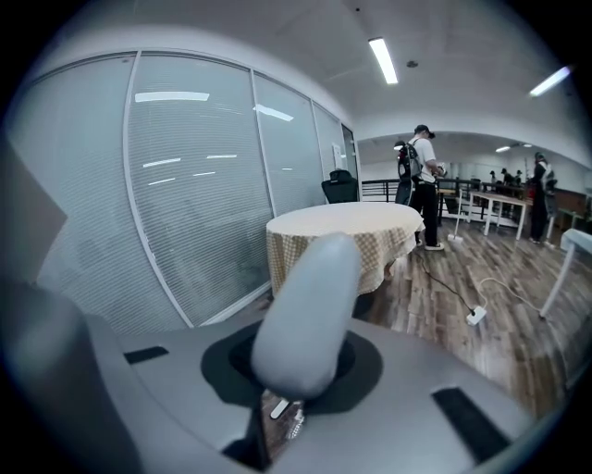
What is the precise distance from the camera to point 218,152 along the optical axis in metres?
0.891

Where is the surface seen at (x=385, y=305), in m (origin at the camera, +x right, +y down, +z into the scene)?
(0.698, 0.515, 0.948)

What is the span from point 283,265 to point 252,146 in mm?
1097

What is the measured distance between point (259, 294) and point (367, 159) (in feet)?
15.908

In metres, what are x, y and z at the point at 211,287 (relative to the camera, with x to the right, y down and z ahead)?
(-0.688, 0.376, 0.982)

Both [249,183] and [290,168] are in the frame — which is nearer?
[249,183]

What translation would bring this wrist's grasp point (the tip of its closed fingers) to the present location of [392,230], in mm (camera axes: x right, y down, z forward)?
(374, -93, 372)

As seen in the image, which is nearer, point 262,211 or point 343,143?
point 262,211

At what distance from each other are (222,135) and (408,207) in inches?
57.46

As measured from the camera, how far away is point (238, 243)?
1137 mm

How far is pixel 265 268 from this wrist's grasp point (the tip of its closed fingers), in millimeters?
1347

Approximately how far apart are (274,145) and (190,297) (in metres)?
1.569

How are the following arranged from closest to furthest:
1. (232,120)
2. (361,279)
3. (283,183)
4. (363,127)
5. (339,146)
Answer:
(361,279)
(232,120)
(283,183)
(339,146)
(363,127)

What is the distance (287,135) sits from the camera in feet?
4.513

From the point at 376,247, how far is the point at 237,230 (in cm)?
102.6

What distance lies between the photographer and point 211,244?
0.963 meters

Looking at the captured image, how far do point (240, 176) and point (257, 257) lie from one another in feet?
2.471

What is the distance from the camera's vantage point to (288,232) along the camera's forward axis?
0.630 m

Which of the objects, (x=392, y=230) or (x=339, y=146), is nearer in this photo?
(x=392, y=230)

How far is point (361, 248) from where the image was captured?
498 mm

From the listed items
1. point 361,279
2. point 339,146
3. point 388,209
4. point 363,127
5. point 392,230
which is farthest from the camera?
point 363,127

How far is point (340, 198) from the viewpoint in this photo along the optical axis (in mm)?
1690

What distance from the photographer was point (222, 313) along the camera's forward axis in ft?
3.467

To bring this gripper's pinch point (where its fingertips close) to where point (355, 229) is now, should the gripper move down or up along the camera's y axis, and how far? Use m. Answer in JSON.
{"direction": "up", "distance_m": 0.097}

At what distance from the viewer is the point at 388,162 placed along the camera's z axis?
12.148 ft

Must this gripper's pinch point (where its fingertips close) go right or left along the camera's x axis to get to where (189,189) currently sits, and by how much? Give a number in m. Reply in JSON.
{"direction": "left", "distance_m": 0.738}

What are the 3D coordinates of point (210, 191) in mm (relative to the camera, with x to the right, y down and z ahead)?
(-644, -364, 905)
